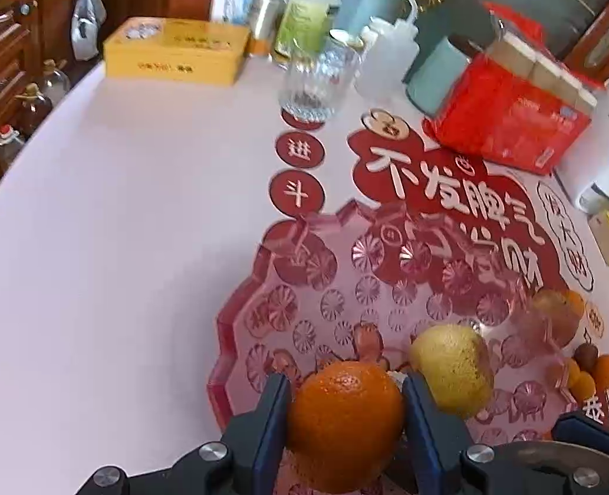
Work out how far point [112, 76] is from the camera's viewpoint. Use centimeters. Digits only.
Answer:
39
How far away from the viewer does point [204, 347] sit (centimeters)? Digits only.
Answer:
24
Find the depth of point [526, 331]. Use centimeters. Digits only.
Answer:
26
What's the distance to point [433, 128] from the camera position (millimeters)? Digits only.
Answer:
482
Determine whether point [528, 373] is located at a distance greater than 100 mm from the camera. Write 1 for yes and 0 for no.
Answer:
1
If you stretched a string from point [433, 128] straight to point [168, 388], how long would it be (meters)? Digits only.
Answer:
0.46
